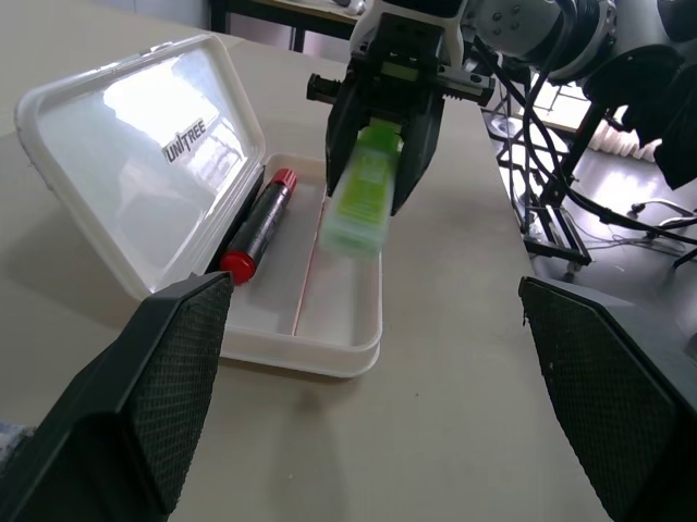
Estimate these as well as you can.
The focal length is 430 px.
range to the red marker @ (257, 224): 240 millimeters.
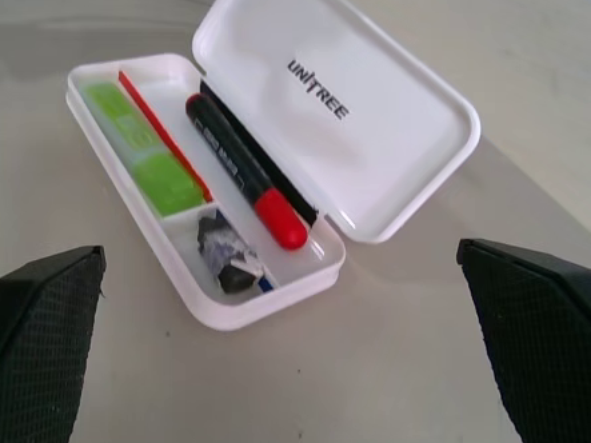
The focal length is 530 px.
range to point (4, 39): 346 millimeters.
